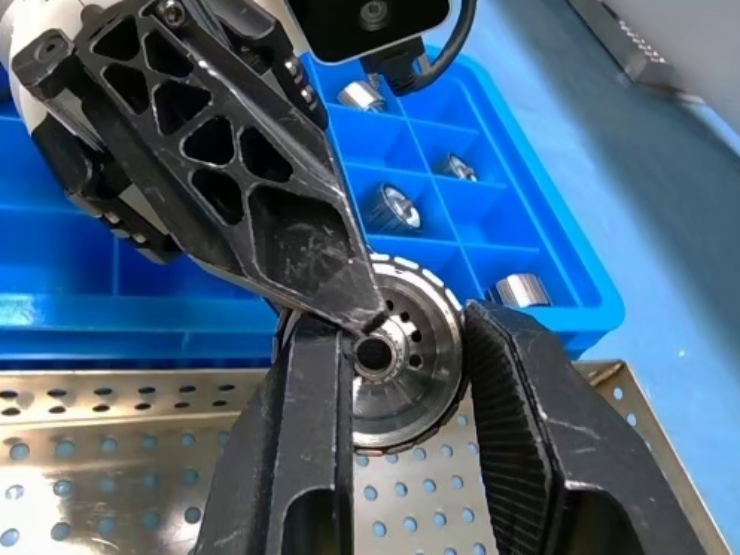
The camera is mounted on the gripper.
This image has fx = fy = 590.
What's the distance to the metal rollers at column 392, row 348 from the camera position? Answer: About 105 mm.
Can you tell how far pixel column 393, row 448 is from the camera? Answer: About 103 mm.
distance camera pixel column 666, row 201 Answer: About 507 mm.
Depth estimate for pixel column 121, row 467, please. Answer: About 212 mm.
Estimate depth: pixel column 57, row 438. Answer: About 208 mm.
